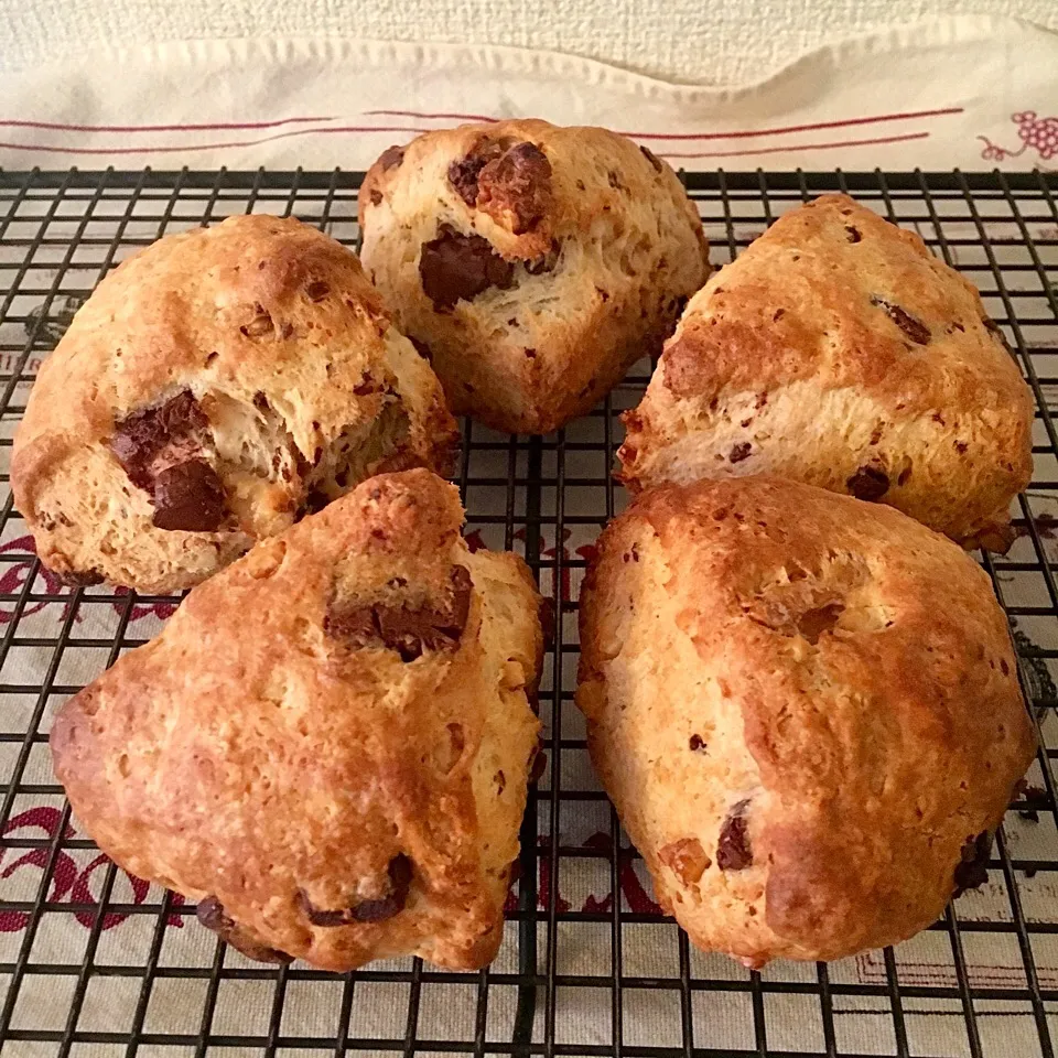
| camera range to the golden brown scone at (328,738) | 25cm |
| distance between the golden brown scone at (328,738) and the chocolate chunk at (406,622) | 2cm |
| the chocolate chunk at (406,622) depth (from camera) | 26cm |
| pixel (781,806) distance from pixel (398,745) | 6cm |
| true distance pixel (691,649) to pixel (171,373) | 10cm |
